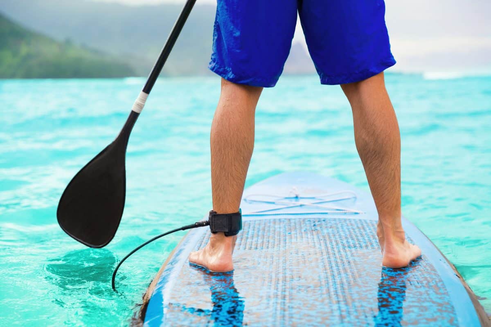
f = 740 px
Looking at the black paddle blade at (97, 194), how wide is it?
~0.16 m
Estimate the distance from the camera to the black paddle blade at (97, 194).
~2.02 m
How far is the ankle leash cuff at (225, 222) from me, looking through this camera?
~1.91 m
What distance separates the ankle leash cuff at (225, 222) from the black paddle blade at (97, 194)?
~0.38 m
